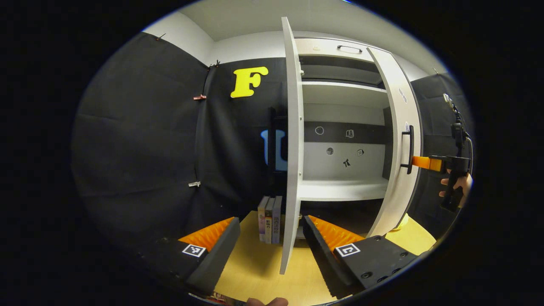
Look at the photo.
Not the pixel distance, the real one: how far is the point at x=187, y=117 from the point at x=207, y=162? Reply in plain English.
Measured point to point, the point at x=187, y=117 and the point at x=207, y=162 are 394 mm apart.
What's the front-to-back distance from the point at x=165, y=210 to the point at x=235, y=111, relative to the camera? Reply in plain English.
The additional distance from the camera to the point at x=235, y=111, beyond the point at x=165, y=210, is 343 mm.
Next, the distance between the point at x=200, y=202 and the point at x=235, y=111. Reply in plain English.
A straight line from the point at x=200, y=202 to the point at x=235, y=111 would be 808 mm long.
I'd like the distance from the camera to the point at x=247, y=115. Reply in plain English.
Measured from the camera, the point at x=247, y=115 is 904 mm away.
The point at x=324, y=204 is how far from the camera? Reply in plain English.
In camera coordinates, the point at x=324, y=204 has a depth of 669 mm.
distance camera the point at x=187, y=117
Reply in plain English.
The picture puts the point at x=187, y=117 at a depth of 763 mm.
